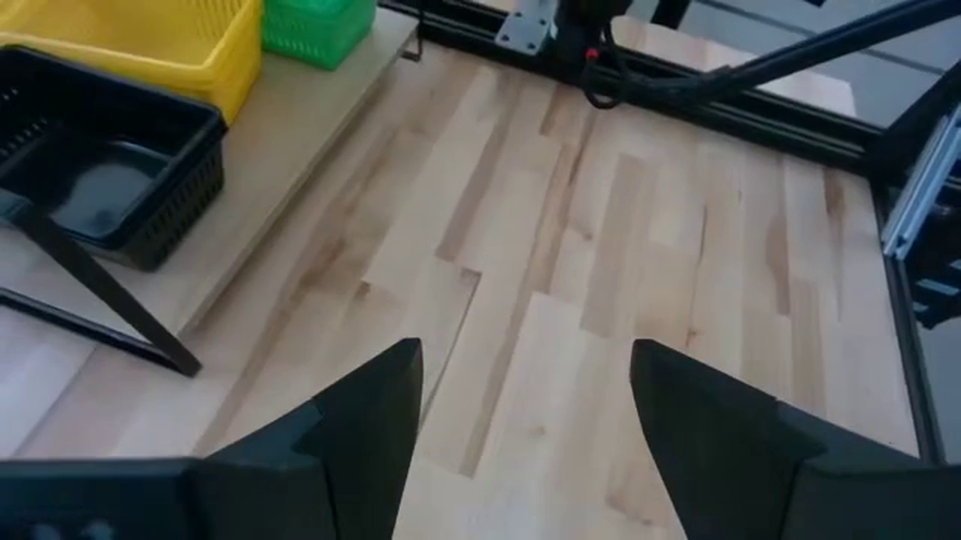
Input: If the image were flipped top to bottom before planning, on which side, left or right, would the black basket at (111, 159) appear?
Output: left
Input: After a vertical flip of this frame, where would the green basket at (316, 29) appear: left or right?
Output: left
